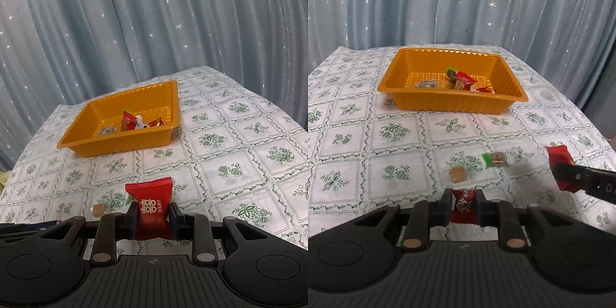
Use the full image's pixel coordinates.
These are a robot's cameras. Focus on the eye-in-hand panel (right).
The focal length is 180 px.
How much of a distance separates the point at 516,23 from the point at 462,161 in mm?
879

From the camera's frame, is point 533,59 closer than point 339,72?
No

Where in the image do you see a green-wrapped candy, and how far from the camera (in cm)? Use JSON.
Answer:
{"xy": [496, 159], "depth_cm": 27.8}

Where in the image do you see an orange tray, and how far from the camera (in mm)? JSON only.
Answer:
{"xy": [445, 104], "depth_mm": 318}

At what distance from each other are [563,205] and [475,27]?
2.638 feet

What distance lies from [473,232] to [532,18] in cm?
103.2

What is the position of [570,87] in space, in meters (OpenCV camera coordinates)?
(0.834, -0.508, 1.109)

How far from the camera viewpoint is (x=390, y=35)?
60.9 cm

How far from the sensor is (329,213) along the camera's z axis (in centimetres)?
17.8

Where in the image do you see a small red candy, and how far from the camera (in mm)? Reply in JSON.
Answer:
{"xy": [463, 206], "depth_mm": 136}

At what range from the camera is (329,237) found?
0.175 feet

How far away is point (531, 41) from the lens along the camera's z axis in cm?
80.8

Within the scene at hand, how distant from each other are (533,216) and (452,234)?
0.457 feet

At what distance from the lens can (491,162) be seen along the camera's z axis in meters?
0.27

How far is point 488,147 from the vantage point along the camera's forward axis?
29.5 centimetres

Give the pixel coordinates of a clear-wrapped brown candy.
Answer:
[458,174]

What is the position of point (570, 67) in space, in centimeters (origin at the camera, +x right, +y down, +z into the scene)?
(79.2, -63.3, 100.2)

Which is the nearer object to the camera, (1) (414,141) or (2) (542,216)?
(2) (542,216)

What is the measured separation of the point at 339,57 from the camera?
18.66 inches

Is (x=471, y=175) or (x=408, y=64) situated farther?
(x=408, y=64)

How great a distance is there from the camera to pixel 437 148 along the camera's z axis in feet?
0.92

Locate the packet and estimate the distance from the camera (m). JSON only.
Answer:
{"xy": [560, 155], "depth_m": 0.180}
